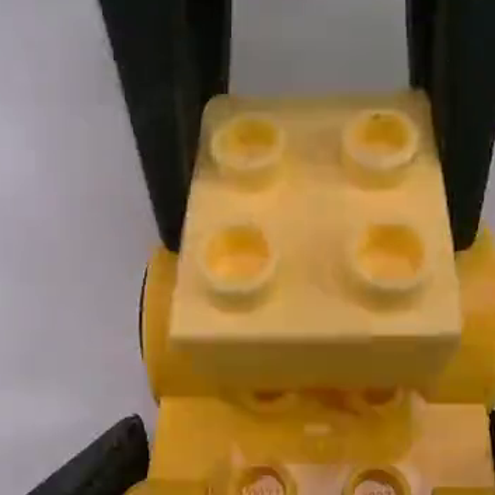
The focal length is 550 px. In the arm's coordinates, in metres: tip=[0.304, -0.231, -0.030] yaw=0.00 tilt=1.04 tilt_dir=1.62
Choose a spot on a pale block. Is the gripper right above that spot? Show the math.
Pale block: at (314, 232)
Where the gripper would land: (319, 443)
Error right in the picture ~ 0.003 m
Error up in the picture ~ 0.015 m
Picture right, in the arm's axes = (cos(yaw), sin(yaw)) = (cos(0.00), sin(0.00)) = (1.000, 0.000)
Picture up, in the arm's axes = (-sin(yaw), cos(yaw)) = (0.000, 1.000)
Move = error right * picture right + error up * picture up = 0.003 * (1.000, 0.000) + 0.015 * (0.000, 1.000) = (0.003, 0.015) m
Goal = tip + move = (0.304, -0.231) + (0.003, 0.015) = (0.307, -0.216) m
Distance to move = sqrt(0.003**2 + 0.015**2) = 0.015 m
Lined up (within 0.02 m)? 0.015 < 0.02, so yes
